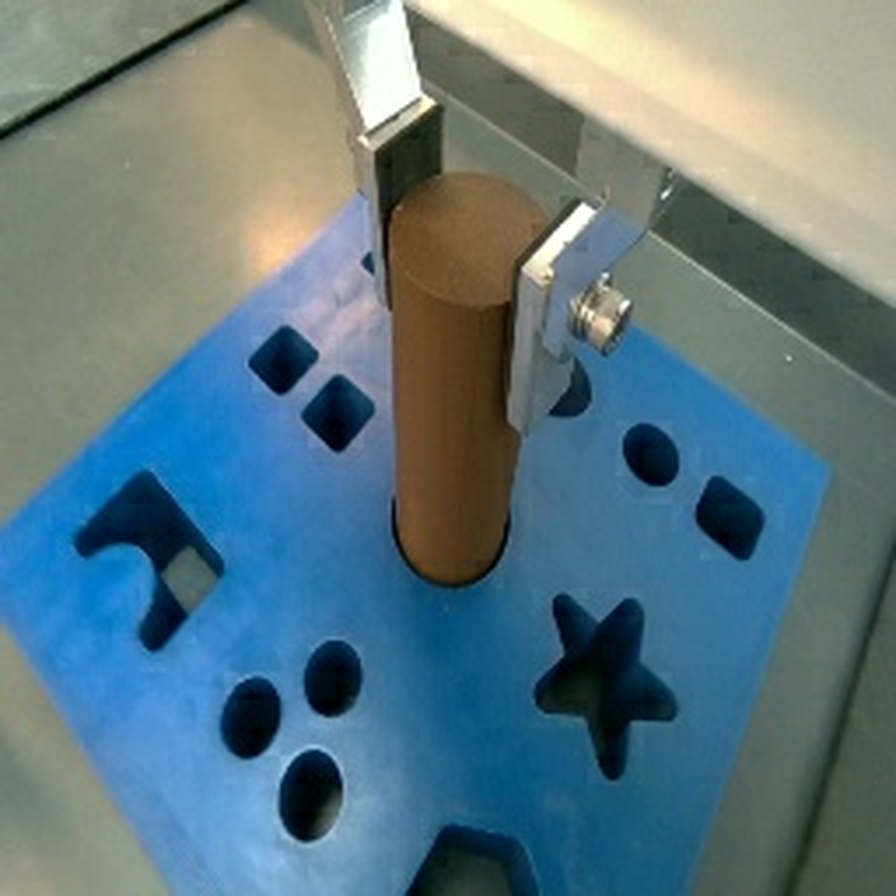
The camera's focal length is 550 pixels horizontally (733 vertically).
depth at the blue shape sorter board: 18.3 centimetres
